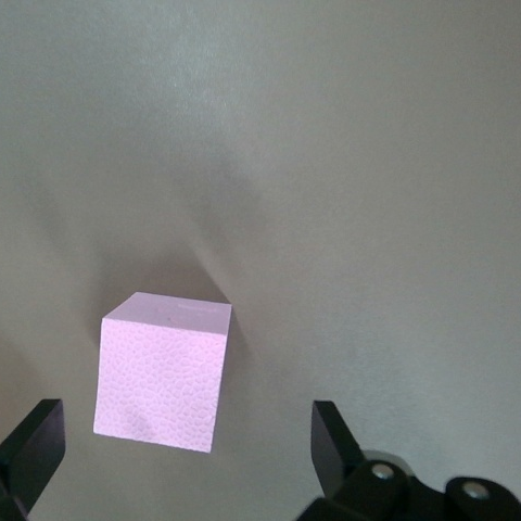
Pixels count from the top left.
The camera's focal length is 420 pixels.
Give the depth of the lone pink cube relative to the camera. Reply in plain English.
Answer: Roughly 20.1 centimetres from the viewpoint.
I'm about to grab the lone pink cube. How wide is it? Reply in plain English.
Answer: About 5.9 centimetres, judging by the image.
